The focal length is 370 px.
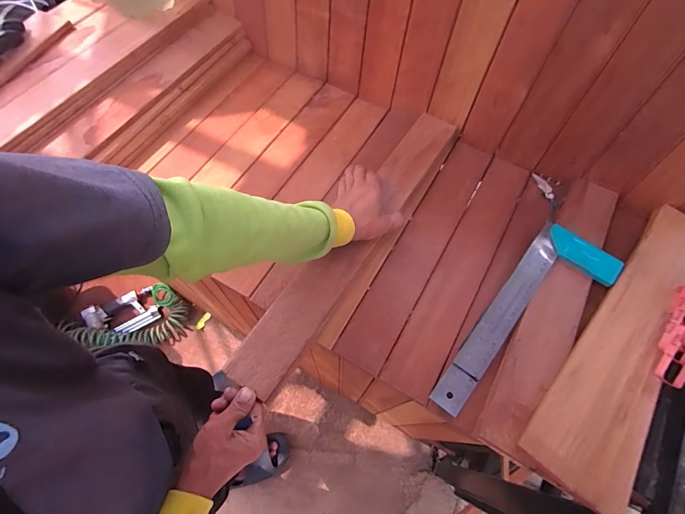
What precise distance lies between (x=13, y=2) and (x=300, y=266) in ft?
2.54

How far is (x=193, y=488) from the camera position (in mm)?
355

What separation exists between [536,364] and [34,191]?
1.638 feet

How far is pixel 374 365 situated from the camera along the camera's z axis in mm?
461

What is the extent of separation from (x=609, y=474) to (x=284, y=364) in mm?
374

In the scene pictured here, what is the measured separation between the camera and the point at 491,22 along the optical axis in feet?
1.60

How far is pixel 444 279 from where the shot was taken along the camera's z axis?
0.52 m

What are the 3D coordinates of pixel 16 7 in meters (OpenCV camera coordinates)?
(-0.621, -0.475, 0.695)

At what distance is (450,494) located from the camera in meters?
1.08

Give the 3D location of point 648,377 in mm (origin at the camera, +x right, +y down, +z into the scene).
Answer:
(366, 144, 437)

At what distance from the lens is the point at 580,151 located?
543 mm

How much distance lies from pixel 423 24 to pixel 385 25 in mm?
62

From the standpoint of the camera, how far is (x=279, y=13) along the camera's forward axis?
0.65 meters

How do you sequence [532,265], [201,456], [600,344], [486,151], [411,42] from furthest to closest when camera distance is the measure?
1. [486,151]
2. [411,42]
3. [532,265]
4. [600,344]
5. [201,456]

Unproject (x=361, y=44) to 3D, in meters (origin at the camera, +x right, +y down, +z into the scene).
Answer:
(0.031, -0.354, 0.608)

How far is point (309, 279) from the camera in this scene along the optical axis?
0.49 metres

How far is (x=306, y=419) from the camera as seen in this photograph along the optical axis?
1197mm

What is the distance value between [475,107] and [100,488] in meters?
0.65

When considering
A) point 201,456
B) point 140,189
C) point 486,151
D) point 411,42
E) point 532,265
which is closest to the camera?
point 140,189

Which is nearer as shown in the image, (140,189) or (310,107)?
(140,189)

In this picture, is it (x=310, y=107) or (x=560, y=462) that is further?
(x=310, y=107)

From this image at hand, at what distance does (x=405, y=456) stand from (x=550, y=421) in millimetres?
867

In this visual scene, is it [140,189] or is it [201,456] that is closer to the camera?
[140,189]
